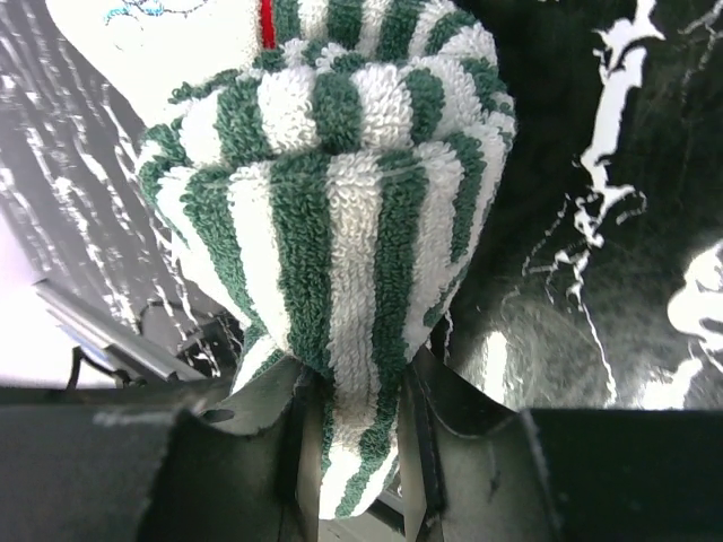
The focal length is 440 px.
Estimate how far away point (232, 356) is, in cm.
31.5
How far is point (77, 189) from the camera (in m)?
0.340
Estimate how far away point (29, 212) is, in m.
0.451
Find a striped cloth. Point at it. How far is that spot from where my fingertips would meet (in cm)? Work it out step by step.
Where the fingertips would meet: pixel (360, 333), depth ≈ 14.9 cm
Striped cloth: pixel (324, 175), depth ≈ 7.3 cm
Ahead = object depth - fingertip depth = 7.3 - 14.9 = -7.6 cm
Right of the fingertips ≈ -0.5 cm
Down from the fingertips ≈ -3.6 cm
Total distance = sqrt(ahead^2 + right^2 + down^2) = sqrt((-7.6)^2 + (-0.5)^2 + (-3.6)^2) = 8.4 cm
